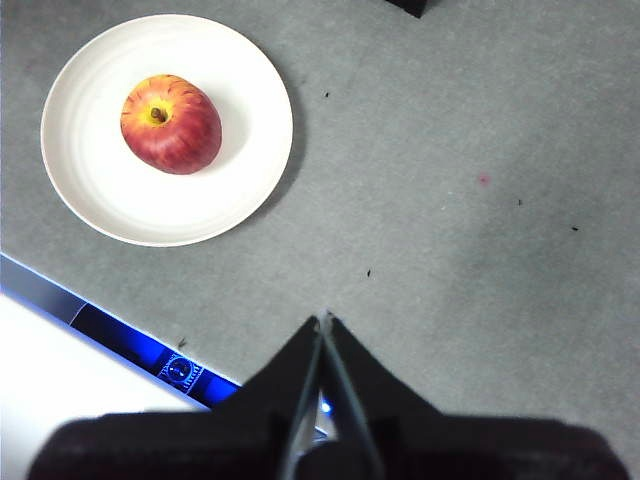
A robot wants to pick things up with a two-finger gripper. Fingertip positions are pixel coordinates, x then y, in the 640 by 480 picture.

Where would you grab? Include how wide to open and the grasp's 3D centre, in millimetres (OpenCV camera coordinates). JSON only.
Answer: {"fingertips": [[124, 162], [224, 101]], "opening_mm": 90, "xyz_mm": [-119, -84, 352]}

